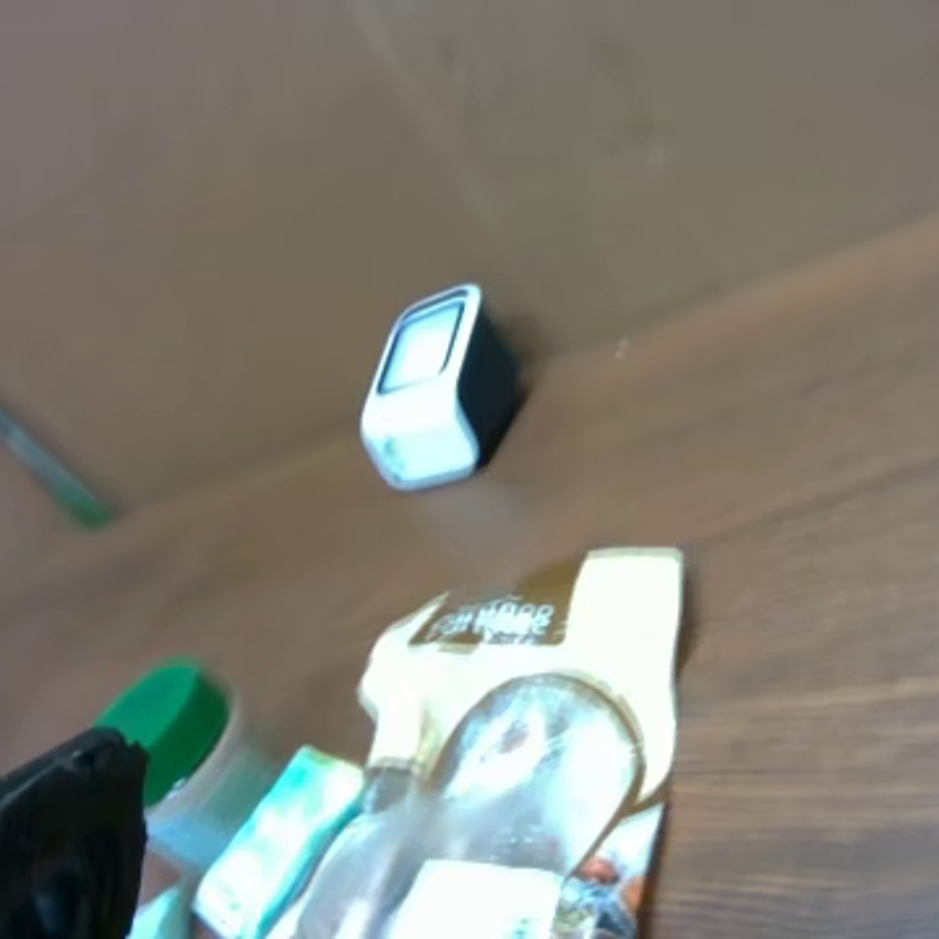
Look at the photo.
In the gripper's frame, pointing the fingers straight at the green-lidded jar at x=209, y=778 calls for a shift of 163 millimetres to the left and 200 millimetres down.
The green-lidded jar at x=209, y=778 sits 326 millimetres from the gripper's fingertips.
